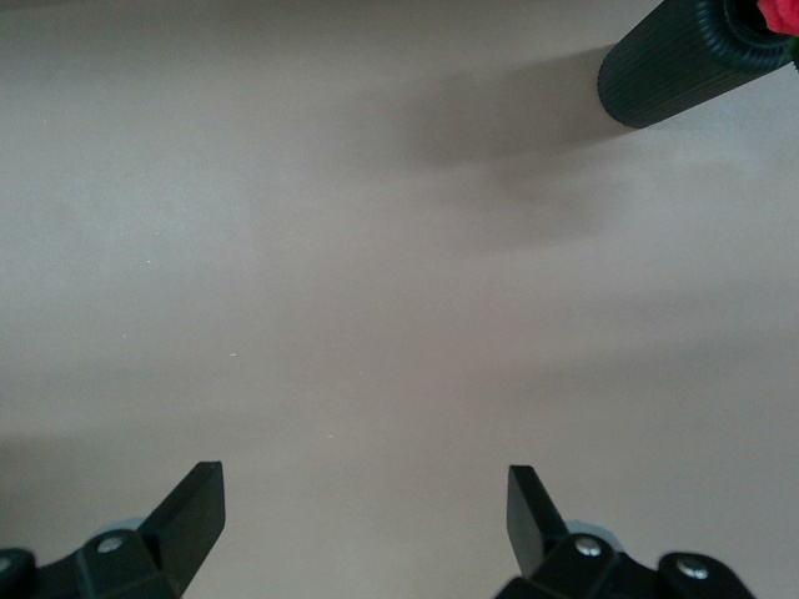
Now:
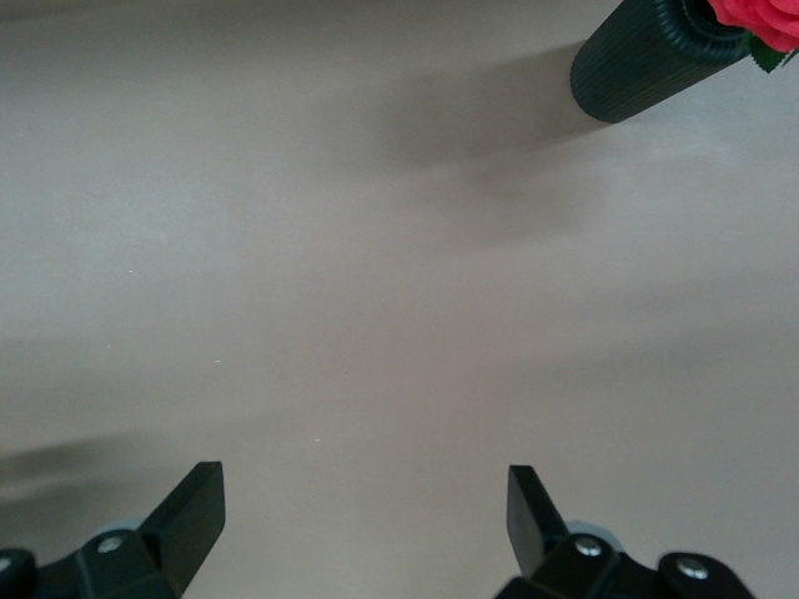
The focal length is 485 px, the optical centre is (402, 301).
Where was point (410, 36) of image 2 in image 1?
[438, 34]
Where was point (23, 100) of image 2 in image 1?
[47, 86]
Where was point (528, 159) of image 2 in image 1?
[552, 161]
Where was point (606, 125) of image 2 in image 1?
[632, 130]
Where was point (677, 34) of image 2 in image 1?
[716, 40]
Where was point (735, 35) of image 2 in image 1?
[777, 43]
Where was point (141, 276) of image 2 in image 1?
[159, 266]
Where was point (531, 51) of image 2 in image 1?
[559, 54]
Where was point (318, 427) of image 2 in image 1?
[332, 423]
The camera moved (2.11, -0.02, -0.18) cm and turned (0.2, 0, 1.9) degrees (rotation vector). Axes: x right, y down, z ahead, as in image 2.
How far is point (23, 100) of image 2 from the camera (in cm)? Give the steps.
Match in image 1: (47, 86)
Lens distortion: small
Without the rotation = (47, 86) rotated by (-0.2, 0, -1.9) degrees = (41, 100)
Disparity in x = 41 - 23 = 18 px
Pixels from centre = 41 - 402 = -361 px
Depth = (focal length * move right - pixels from centre * move ahead) / disparity = (485 * 2.11 - (-361) * (-0.18)) / 18 = (1023.35 - 64.98) / 18 = 958.37 / 18 = 53.2 cm
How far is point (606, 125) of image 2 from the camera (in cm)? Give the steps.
Match in image 1: (632, 130)
Lens distortion: small
Without the rotation = (632, 130) rotated by (-0.2, 0, -1.9) degrees = (626, 124)
Disparity in x = 626 - 606 = 20 px
Pixels from centre = 626 - 402 = 224 px
Depth = (focal length * move right - pixels from centre * move ahead) / disparity = (485 * 2.11 - 224 * (-0.18)) / 20 = (1023.35 - (-40.32)) / 20 = 1063.67 / 20 = 53.2 cm
